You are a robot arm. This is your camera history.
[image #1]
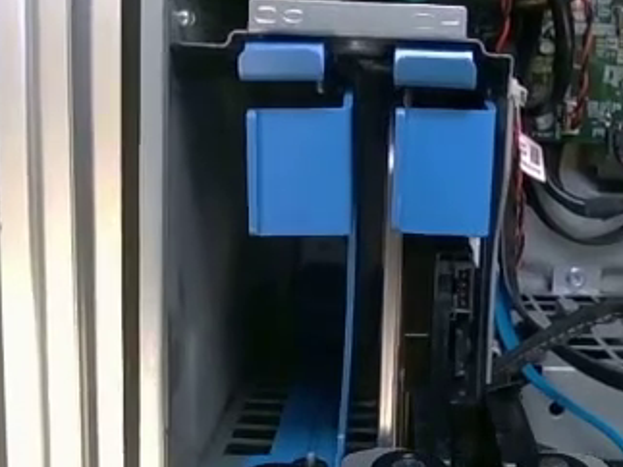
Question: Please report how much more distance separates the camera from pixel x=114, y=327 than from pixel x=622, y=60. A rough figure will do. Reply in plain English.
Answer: Subtracting the depth of pixel x=622, y=60 from that of pixel x=114, y=327 gives 6 centimeters.

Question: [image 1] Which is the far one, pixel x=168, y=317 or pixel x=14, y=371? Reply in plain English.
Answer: Comparing pixel x=14, y=371 and pixel x=168, y=317, the more distant object is pixel x=14, y=371.

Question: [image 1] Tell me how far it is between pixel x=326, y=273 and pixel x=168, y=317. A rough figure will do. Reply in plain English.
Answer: In the real scene, pixel x=326, y=273 and pixel x=168, y=317 are separated by 16 centimeters, point to point.

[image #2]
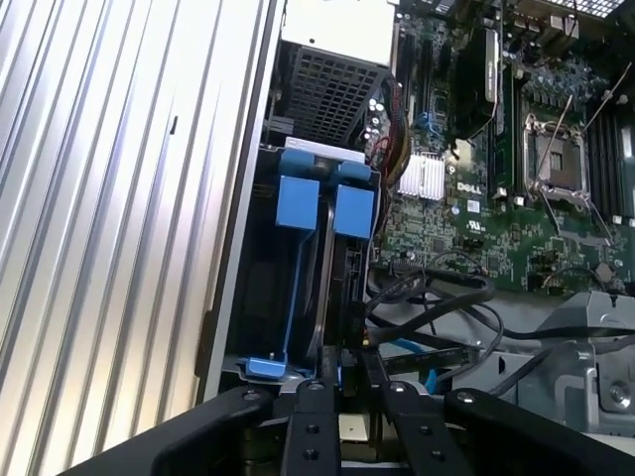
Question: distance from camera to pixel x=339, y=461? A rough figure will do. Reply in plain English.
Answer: Looking through the camera, pixel x=339, y=461 is about 8 centimeters away.

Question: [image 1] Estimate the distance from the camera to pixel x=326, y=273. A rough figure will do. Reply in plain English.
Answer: As far as I can tell, pixel x=326, y=273 is 31 centimeters from the camera.

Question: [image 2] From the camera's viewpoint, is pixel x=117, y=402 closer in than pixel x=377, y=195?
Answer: nope

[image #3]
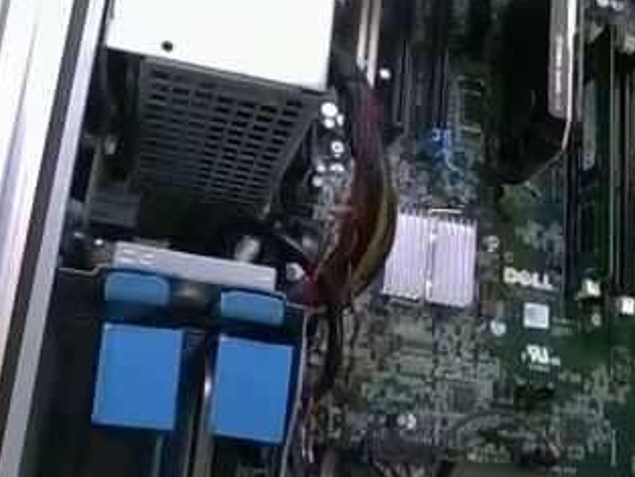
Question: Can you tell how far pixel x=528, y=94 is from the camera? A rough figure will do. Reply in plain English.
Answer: Relative to the camera, pixel x=528, y=94 sits at a depth of 37 centimeters.

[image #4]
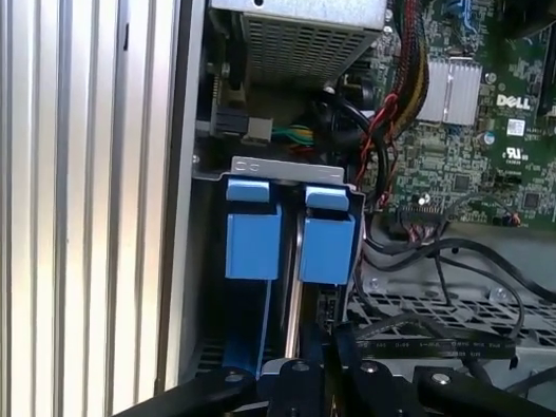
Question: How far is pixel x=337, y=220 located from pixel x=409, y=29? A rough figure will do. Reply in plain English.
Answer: Measured point to point, pixel x=337, y=220 and pixel x=409, y=29 are 12 centimeters apart.

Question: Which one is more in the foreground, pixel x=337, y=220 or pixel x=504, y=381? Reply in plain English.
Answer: From the camera's viewpoint, the closer of pixel x=337, y=220 and pixel x=504, y=381 is pixel x=337, y=220.

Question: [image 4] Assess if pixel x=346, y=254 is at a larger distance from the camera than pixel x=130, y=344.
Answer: nope

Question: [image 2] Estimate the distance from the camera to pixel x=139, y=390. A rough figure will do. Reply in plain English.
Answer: The depth of pixel x=139, y=390 is 31 centimeters.

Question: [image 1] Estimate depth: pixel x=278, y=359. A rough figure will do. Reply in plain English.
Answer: The distance between the camera and pixel x=278, y=359 comes out to 29 centimeters.

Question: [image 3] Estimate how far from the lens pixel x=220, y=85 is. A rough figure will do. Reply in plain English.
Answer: Along the camera's viewing axis, pixel x=220, y=85 is 23 centimeters out.

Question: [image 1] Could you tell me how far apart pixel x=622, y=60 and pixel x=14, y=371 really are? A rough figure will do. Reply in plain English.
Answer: The 3D distance between pixel x=622, y=60 and pixel x=14, y=371 comes to 28 centimeters.

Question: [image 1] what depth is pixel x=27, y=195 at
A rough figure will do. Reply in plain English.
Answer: Along the camera's viewing axis, pixel x=27, y=195 is 33 centimeters out.

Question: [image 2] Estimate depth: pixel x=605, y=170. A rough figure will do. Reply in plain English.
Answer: The z-distance from the camera to pixel x=605, y=170 is 42 centimeters.

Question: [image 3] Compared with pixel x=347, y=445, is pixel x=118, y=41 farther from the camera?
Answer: nope

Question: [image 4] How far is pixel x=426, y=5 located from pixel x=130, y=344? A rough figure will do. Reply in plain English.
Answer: The estimated distance from pixel x=130, y=344 to pixel x=426, y=5 is 33 centimeters.

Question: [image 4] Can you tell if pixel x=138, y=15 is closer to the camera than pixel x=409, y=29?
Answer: nope

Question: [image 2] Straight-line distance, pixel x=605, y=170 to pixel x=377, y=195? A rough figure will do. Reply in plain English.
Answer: The straight-line distance between pixel x=605, y=170 and pixel x=377, y=195 is 35 centimeters.

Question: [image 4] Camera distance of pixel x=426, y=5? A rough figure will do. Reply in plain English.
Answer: From where the picture was taken, pixel x=426, y=5 is about 28 centimeters away.

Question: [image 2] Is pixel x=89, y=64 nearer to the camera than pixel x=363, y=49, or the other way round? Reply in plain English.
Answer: In the depth comparison of pixel x=363, y=49 and pixel x=89, y=64, the closer one is pixel x=363, y=49.

